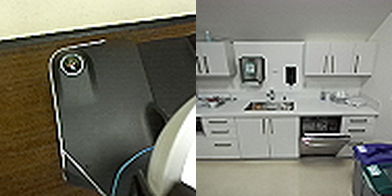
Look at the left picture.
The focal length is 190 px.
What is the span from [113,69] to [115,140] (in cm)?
17.3

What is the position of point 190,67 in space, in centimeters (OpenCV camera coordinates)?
(26.2, -8.6, 51.1)

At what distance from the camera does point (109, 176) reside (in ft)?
1.272

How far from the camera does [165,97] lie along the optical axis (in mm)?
479

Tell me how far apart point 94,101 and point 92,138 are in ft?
0.282

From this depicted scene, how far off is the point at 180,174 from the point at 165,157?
0.014m

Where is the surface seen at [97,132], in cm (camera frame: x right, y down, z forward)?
(-0.2, 7.6, 41.9)

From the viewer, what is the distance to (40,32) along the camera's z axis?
0.763 meters

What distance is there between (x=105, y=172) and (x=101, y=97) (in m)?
0.165

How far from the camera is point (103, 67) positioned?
46.9 centimetres

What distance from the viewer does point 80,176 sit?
1.278ft

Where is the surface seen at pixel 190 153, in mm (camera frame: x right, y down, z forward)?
(60, 36, 117)

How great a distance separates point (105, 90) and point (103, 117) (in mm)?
66

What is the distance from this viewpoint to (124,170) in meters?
0.393

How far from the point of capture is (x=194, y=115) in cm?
11.3

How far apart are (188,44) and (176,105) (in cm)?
20.3

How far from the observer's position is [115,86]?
17.88 inches

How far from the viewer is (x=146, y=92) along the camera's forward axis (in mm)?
448

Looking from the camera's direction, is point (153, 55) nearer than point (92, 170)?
No

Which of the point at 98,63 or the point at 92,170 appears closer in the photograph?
the point at 92,170
